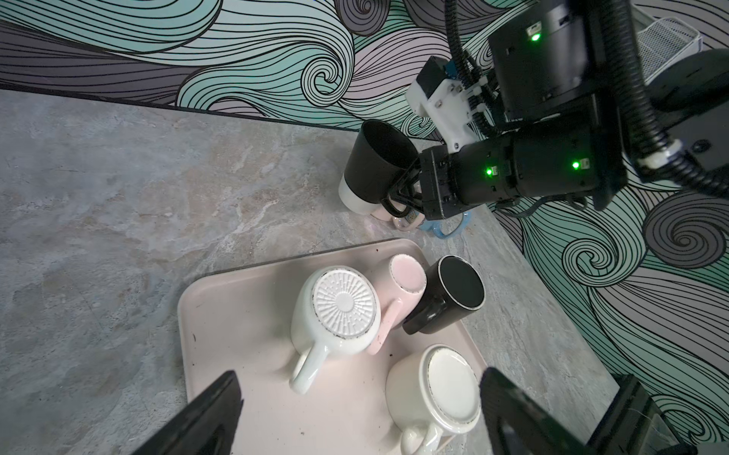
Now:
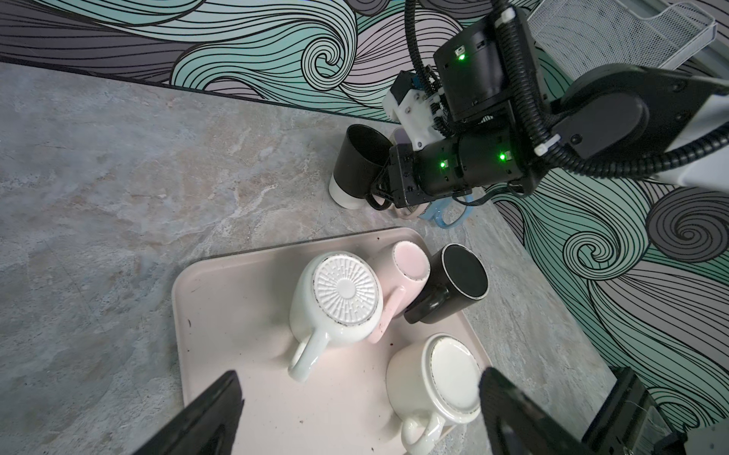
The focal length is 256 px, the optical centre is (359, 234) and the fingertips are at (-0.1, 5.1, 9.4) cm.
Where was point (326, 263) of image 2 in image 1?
[325, 278]
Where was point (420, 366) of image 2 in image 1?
[418, 376]
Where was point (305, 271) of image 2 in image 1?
[304, 286]
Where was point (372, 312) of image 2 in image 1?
[370, 325]
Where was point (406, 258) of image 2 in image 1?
[402, 271]
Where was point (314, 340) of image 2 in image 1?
[314, 353]
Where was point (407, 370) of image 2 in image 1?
[406, 381]
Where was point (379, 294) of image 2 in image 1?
[377, 306]
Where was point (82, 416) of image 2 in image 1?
[93, 429]
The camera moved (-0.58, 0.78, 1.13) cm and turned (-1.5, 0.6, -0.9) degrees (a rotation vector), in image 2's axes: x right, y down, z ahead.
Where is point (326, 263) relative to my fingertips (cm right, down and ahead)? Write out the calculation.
In image 1: (325, 278)
Lens distortion: small
With the camera's turn undone = (325, 278) rotated by (1.5, -0.6, 0.9) degrees = (322, 271)
Shift in y = 271 - 263 = 8 px, too small to triangulate
Estimated depth ~ 26.7 cm
Right of the camera = (x - centre x) * depth / focal length = (326 - 359) * 26.7 / 256 = -3.4 cm
Down from the camera = (y - centre y) * depth / focal length = (263 - 234) * 26.7 / 256 = 3.0 cm
Offset = (right, down, depth) - fingertips = (-3.4, 3.0, 26.7) - (-0.1, 5.1, 9.4) = (-3.3, -2.1, 17.3) cm
Is that point where the fingertips would close? no
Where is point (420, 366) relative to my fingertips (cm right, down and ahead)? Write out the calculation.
In image 1: (418, 376)
Lens distortion: small
With the camera's turn undone = (418, 376) rotated by (1.5, -0.6, 0.9) degrees = (412, 368)
Shift in x = 412 - 420 = -8 px, too small to triangulate
Estimated depth ~ 26.8 cm
Right of the camera ~ 6.4 cm
Down from the camera ~ 12.9 cm
Offset = (right, down, depth) - fingertips = (6.4, 12.9, 26.8) - (-0.1, 5.1, 9.4) = (6.5, 7.8, 17.4) cm
Is that point where the fingertips would close? no
